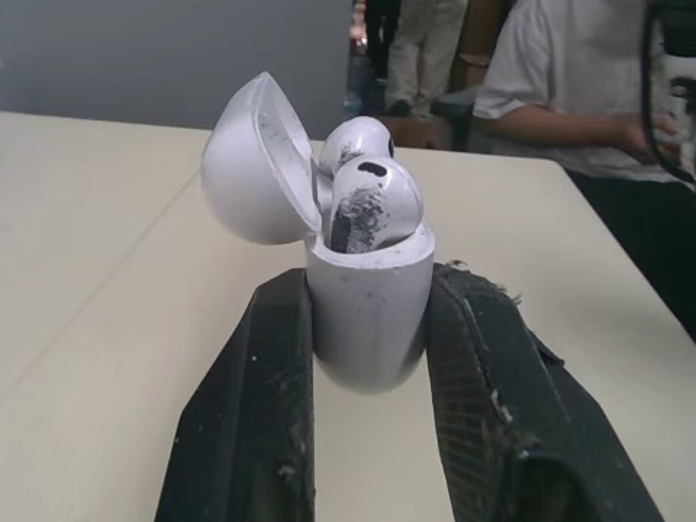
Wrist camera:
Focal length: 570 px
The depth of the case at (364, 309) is 8.2 cm.
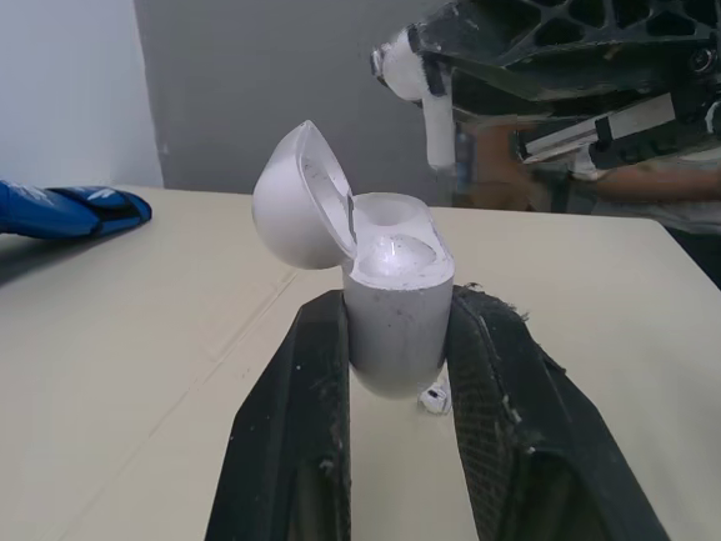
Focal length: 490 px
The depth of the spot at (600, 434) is 6.2 cm.
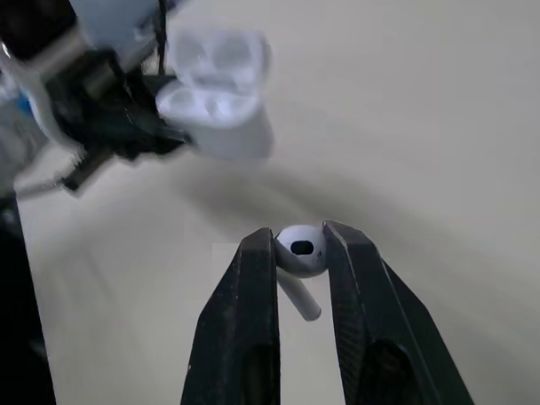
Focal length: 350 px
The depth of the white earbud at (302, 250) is 9.5 cm.
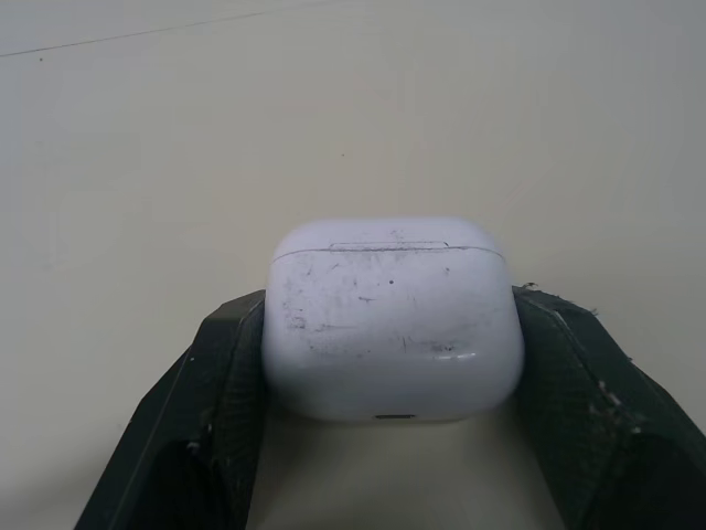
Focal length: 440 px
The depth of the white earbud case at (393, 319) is 7.6 cm.
